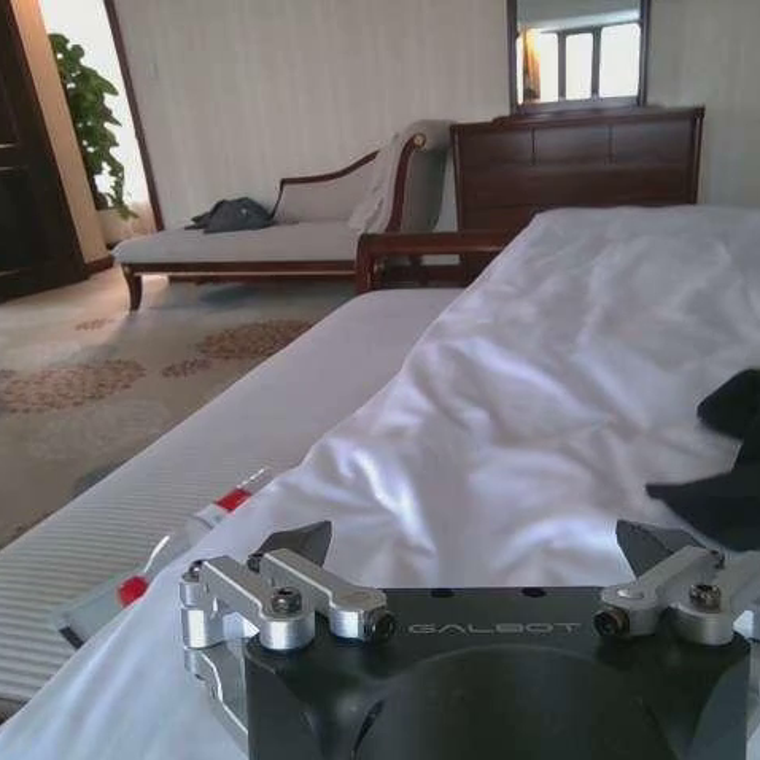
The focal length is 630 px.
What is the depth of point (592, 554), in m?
0.36
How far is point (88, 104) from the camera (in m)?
4.72
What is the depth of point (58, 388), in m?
2.47
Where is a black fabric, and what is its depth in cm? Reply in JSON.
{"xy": [242, 213], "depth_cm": 364.4}
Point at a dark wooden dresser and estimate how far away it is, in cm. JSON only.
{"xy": [522, 166], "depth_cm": 302.2}
